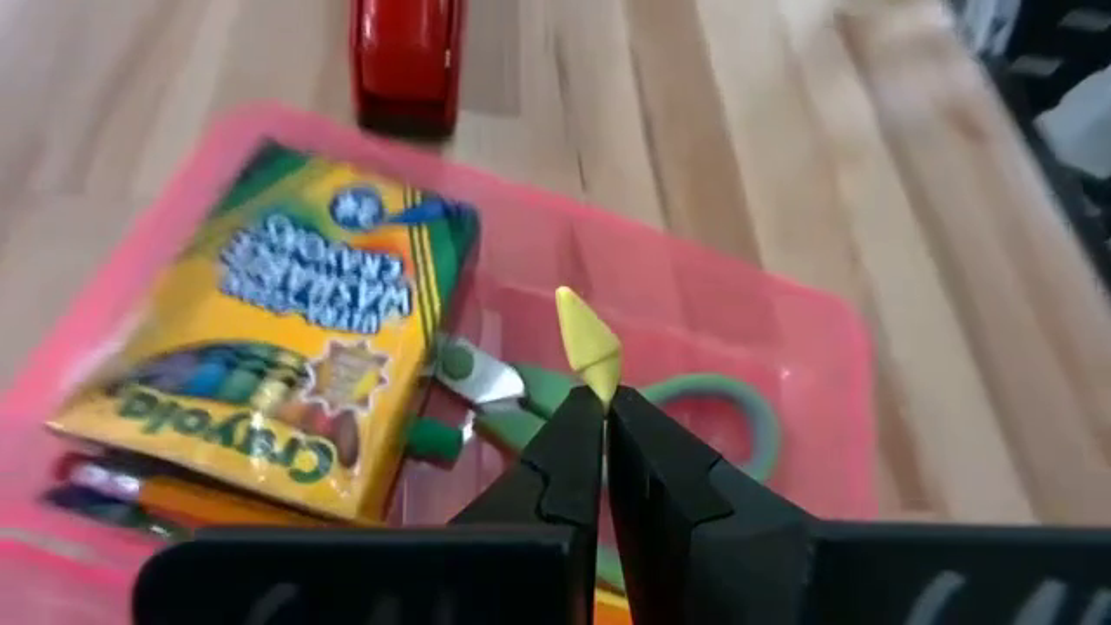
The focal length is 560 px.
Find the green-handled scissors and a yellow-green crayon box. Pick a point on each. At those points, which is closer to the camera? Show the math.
Green-handled scissors: pixel (721, 408), depth ≈ 20.1 cm
Yellow-green crayon box: pixel (287, 330), depth ≈ 15.6 cm
Comparison: 15.6 < 20.1
Closer: yellow-green crayon box
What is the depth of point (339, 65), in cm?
23.8
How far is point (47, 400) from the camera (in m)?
0.161
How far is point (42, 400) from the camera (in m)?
0.161
